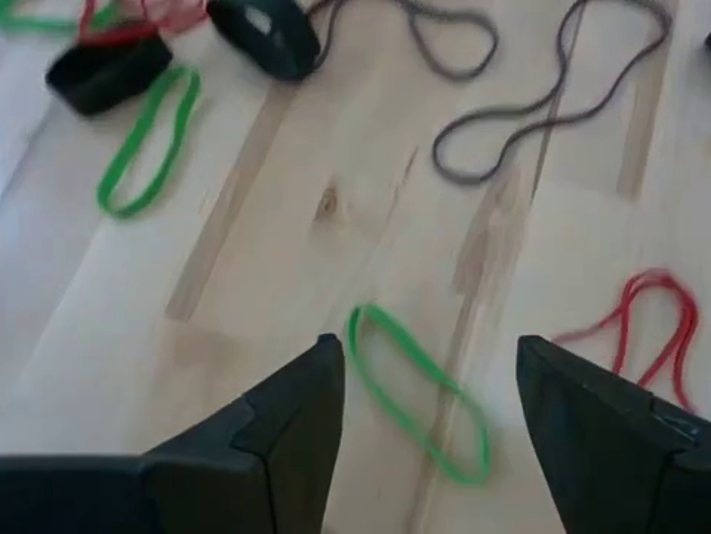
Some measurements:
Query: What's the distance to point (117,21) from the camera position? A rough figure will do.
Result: That's 23cm.
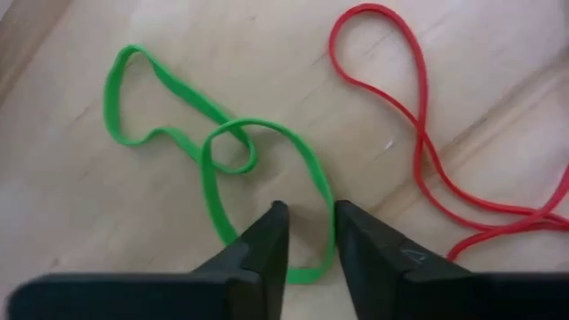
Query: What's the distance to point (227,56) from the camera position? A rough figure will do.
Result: That's 10cm.
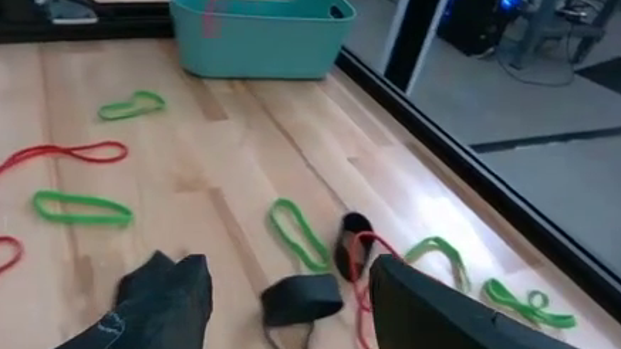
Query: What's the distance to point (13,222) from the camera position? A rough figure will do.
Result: That's 30cm.
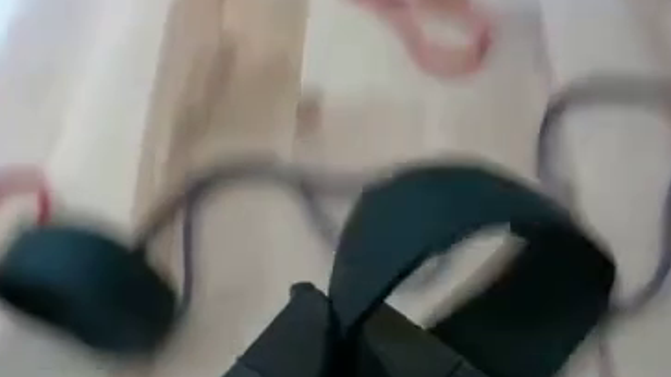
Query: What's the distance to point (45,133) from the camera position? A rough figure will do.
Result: That's 21cm.
